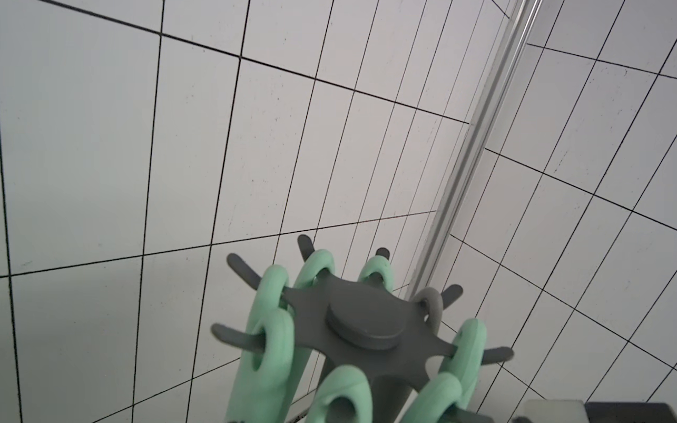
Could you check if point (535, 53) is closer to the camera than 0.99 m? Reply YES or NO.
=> YES
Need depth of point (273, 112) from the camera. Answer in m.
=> ~0.337 m
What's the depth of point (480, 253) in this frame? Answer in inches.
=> ~24.2 in
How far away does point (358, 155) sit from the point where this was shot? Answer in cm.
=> ~43.9 cm
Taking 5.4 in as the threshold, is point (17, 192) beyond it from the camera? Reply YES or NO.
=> YES
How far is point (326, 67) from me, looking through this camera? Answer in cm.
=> ~35.4 cm
